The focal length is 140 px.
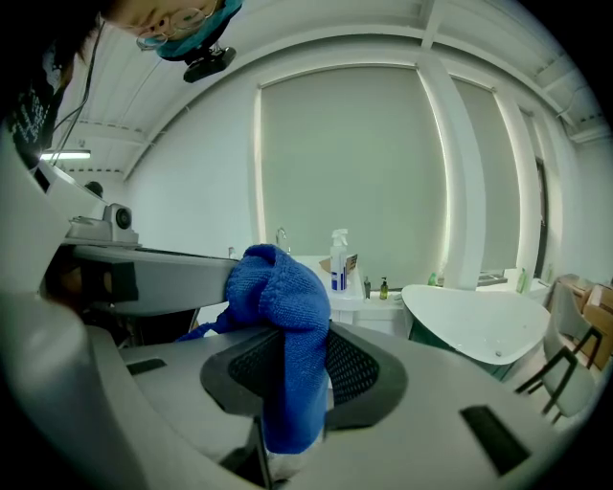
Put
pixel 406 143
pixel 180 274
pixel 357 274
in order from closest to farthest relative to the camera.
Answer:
pixel 180 274
pixel 357 274
pixel 406 143

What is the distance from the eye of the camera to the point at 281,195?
3.827 ft

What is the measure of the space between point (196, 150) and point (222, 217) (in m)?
0.911

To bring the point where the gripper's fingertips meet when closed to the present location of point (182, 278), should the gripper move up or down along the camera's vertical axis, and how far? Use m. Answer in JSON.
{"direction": "up", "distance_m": 0.038}

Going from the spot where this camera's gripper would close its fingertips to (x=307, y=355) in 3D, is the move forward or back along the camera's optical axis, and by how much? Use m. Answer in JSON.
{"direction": "back", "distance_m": 0.026}

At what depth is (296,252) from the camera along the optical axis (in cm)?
122.3

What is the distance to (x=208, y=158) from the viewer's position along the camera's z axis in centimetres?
113.8

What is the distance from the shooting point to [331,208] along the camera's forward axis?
108.9 cm

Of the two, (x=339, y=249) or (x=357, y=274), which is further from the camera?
(x=357, y=274)

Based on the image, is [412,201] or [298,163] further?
[298,163]

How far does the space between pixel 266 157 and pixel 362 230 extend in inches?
40.63

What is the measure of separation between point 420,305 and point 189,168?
2339 millimetres

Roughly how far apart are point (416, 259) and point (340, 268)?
907mm

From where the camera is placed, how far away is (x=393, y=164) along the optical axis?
2.991 feet

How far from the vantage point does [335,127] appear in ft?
3.123

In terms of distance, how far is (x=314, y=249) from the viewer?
1.182 metres

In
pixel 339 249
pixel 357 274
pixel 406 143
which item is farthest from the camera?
pixel 406 143

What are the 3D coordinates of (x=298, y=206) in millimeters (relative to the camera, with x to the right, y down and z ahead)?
(-62, -360, 1148)

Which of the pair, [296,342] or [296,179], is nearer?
[296,342]

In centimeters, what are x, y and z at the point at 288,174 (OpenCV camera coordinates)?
(-14.3, -62.9, 111.7)

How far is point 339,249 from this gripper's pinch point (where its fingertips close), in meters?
0.433

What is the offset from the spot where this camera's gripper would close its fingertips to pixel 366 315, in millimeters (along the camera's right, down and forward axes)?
(469, 444, 903)

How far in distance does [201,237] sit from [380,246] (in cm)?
162.4

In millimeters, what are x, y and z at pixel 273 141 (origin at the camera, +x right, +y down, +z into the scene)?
(-288, -971, 1091)

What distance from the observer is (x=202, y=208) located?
1.191 m

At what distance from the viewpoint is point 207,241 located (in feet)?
4.074

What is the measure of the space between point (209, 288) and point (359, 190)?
114.9cm
